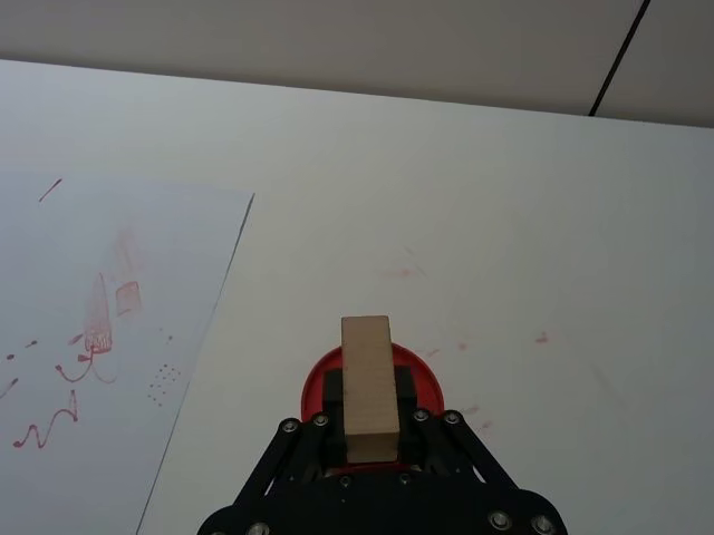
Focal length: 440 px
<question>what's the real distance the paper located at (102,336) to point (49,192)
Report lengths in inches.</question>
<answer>about 4.3 inches</answer>
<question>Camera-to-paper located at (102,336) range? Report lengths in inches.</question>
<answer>about 8.7 inches</answer>
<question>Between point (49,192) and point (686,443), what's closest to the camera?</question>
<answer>point (686,443)</answer>
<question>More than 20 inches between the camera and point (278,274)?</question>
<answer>no</answer>
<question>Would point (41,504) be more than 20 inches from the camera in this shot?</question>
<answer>no</answer>
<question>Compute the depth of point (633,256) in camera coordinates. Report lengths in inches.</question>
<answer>about 10.3 inches</answer>
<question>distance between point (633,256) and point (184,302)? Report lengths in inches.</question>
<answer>about 10.2 inches</answer>
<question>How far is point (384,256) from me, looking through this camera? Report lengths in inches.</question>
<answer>about 10.0 inches</answer>
